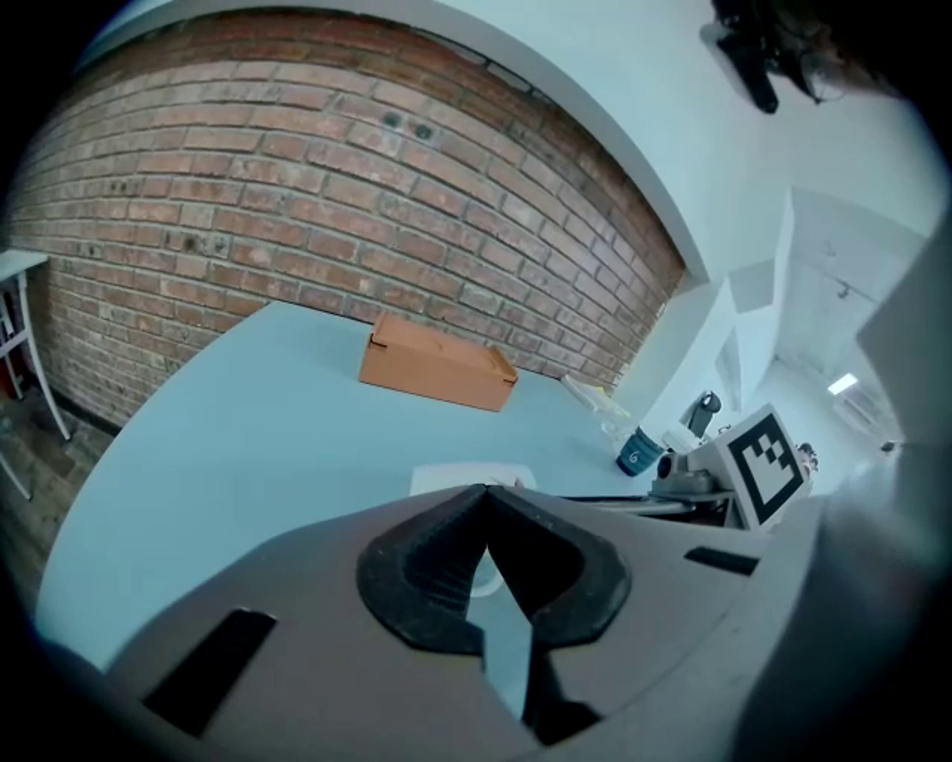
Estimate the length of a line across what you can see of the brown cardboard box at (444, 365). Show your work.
True span: about 23.2 cm
Endpoints: (368, 346), (515, 383)
Apparent span = sqrt((515 - 368)^2 + (383 - 346)^2) = 152 px
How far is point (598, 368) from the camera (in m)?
0.820
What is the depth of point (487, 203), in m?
0.421
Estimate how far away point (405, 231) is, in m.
0.406
